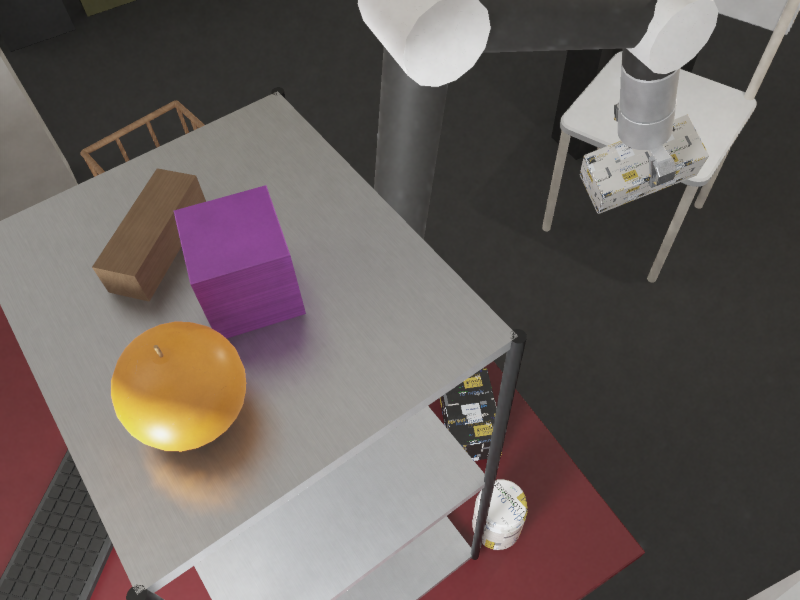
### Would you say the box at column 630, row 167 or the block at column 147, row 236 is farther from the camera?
box

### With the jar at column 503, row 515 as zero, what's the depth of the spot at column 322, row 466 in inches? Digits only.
-17.7

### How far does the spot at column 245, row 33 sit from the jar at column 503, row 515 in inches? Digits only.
107.1

